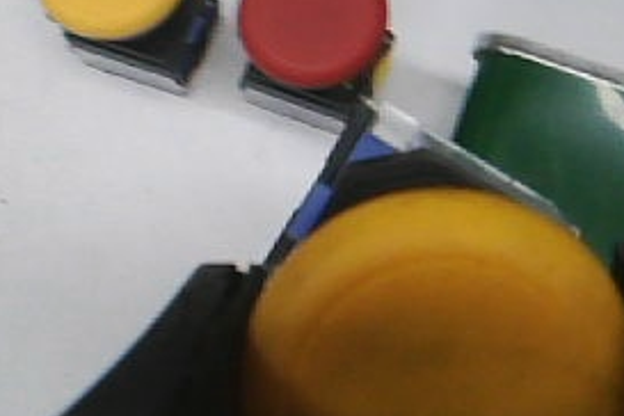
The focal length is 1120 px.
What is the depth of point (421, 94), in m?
0.353
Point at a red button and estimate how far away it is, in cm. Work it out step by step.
Position in the image: (316, 5)
Edges: (238, 16), (387, 16)
Size in the image = 387 - 238 = 149 px
Actual size ≈ 3.7 cm
Depth = focal length * actual size / size in the image = 1120 * 3.7 / 149 = 27.8 cm
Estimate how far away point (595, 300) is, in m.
0.107
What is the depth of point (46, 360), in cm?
32.6
